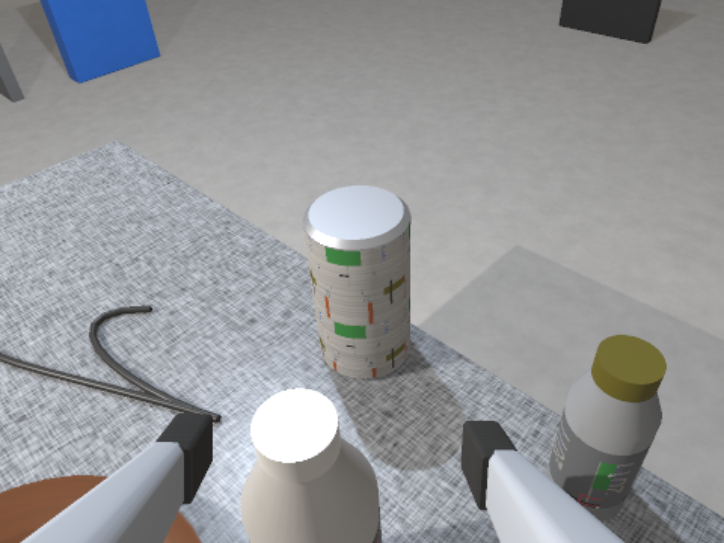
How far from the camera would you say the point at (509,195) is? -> 1.849 meters
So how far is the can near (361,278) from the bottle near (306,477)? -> 0.163 meters
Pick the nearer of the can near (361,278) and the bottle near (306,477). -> The bottle
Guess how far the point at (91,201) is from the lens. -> 0.608 meters
